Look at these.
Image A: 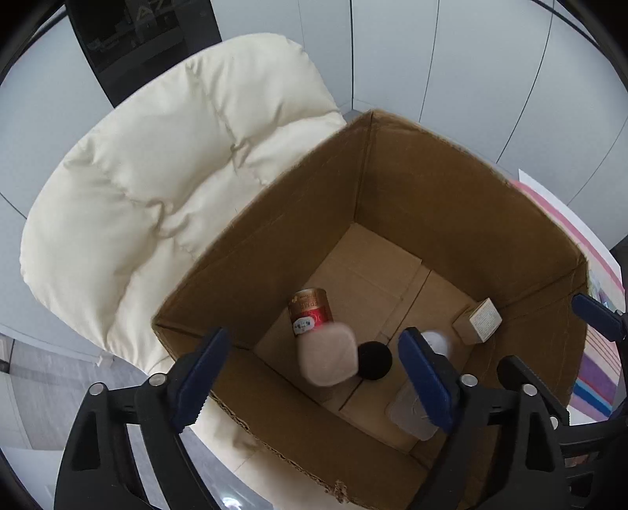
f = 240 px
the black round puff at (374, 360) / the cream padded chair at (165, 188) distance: 0.354 m
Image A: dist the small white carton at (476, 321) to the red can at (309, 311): 0.230 m
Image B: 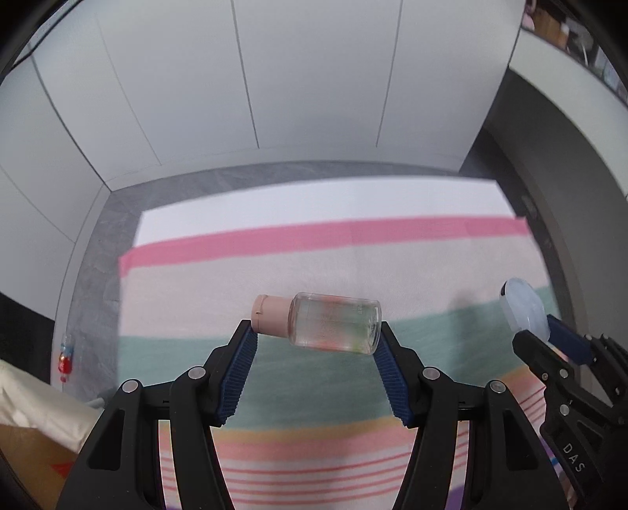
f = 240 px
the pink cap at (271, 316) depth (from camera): 0.113 m
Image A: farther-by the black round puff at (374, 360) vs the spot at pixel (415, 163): 0.071 m
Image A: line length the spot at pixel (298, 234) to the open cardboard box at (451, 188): 0.174 m
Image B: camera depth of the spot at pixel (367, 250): 0.243 m
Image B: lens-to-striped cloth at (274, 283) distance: 0.229 m
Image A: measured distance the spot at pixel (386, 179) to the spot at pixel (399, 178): 0.019 m
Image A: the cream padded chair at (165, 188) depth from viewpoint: 0.253 m
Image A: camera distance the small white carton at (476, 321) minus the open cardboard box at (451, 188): 0.049 m
